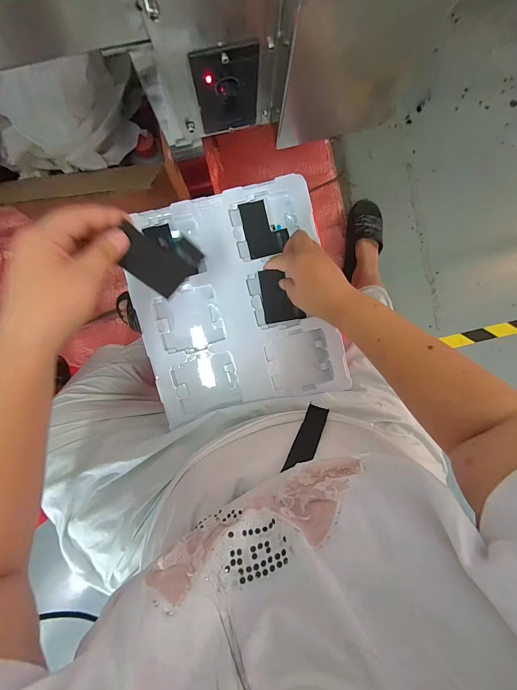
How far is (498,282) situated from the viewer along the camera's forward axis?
100.5 cm

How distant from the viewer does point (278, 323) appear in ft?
1.493

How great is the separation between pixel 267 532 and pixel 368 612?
7.6cm

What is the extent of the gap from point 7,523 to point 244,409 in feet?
0.877

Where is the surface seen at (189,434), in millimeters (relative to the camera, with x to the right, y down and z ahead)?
(-95, 124, 418)

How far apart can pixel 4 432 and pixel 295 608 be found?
0.715 ft

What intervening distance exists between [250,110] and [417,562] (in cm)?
40.3

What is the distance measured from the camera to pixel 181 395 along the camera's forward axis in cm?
45.1

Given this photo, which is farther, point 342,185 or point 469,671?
point 342,185

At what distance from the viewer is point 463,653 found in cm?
11.6

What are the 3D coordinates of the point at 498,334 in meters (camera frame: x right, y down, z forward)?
(0.799, -0.032, 1.005)

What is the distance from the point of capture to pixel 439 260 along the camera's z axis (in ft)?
3.202

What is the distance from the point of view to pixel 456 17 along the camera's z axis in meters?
0.910

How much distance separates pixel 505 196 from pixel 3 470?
1340 millimetres

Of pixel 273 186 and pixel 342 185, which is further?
pixel 342 185

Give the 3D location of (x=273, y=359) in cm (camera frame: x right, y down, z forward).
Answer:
(2.2, 2.2, 45.6)

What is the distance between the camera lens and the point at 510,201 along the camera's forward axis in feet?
3.159

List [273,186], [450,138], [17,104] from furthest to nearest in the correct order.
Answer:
[450,138], [17,104], [273,186]

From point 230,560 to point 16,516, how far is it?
178 millimetres

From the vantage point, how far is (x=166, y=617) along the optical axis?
15.2 cm

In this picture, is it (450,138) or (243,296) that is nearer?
(243,296)

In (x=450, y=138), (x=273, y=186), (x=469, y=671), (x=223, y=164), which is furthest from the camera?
(x=450, y=138)

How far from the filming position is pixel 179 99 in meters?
0.305
